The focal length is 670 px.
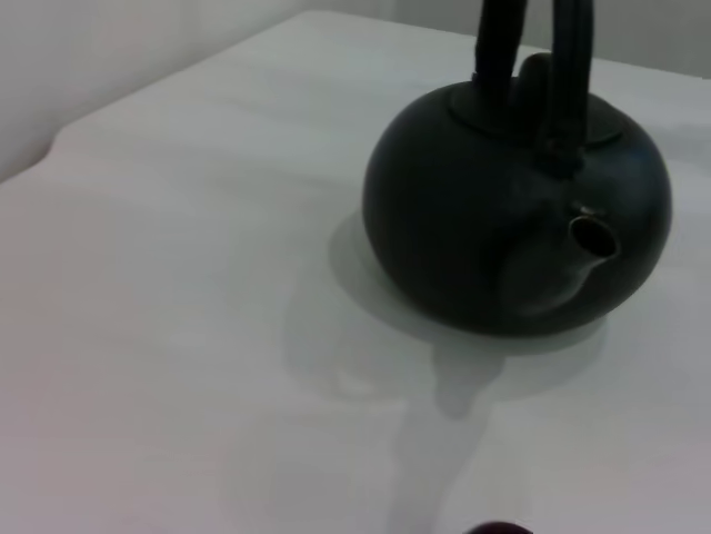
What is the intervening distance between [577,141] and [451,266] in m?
0.06

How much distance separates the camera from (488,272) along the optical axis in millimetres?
253

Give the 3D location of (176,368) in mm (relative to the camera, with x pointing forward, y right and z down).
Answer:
(268, -68, 39)

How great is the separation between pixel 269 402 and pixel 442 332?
3.34 inches

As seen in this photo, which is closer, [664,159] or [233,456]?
[233,456]

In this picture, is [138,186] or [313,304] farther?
[138,186]

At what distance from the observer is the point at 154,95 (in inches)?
19.66

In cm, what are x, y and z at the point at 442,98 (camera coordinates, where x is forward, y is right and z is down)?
(28.8, 4.0, -7.3)

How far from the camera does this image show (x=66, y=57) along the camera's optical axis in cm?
44.0

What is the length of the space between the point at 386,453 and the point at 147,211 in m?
0.20

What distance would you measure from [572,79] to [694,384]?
13.8cm

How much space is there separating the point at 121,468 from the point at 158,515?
0.02 metres

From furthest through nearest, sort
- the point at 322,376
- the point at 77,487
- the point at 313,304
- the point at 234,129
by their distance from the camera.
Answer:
the point at 234,129 > the point at 313,304 > the point at 322,376 > the point at 77,487

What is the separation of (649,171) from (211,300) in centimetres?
18.9

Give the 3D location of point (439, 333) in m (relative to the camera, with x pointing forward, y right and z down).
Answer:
(0.295, 0.040, 0.028)

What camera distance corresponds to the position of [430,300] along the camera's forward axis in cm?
28.3

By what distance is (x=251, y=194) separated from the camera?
389mm

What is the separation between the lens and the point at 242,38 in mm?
628

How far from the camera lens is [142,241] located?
0.34 m

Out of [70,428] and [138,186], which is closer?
[70,428]

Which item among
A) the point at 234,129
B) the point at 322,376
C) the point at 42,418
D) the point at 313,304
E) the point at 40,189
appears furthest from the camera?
the point at 234,129

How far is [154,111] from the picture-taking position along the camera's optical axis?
0.47 meters

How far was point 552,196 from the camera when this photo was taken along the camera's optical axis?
0.786 feet
